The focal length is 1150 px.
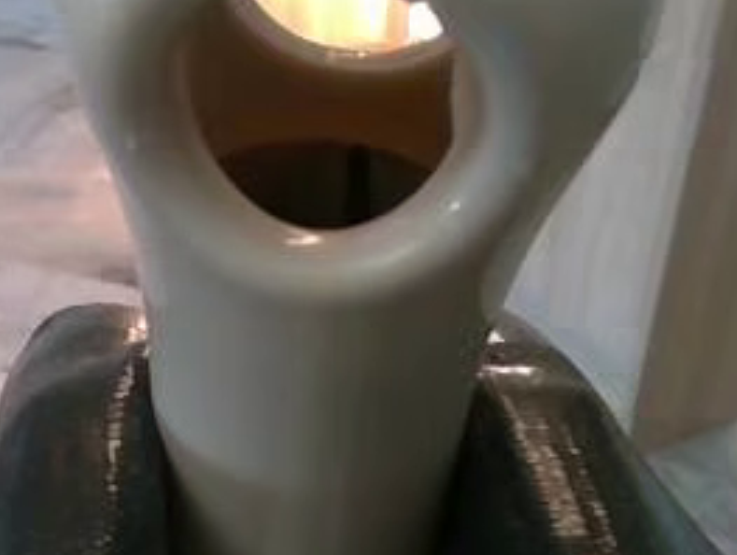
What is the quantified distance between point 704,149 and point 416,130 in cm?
98.8

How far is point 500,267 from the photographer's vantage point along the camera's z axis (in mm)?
65

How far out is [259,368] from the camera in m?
0.065

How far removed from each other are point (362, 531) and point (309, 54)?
0.030 m

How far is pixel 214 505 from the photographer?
73mm

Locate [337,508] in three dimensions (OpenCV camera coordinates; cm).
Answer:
(-0.2, 1.4, 7.2)

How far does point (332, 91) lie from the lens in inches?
2.71

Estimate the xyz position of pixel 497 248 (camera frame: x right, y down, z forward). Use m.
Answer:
(0.007, -0.002, 0.063)

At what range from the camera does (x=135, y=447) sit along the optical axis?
0.071 meters

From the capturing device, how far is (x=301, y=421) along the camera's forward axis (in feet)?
0.219

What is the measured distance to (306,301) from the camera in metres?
0.061

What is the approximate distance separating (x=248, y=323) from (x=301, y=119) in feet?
0.046

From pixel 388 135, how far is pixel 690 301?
1088 mm

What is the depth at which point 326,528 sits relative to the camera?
0.073 meters

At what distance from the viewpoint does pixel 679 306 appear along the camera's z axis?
3.651 ft

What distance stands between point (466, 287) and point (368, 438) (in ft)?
0.037

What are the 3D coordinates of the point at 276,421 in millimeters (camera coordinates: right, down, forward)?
(-5, 8, 67)

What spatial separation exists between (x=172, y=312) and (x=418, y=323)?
1.4 centimetres
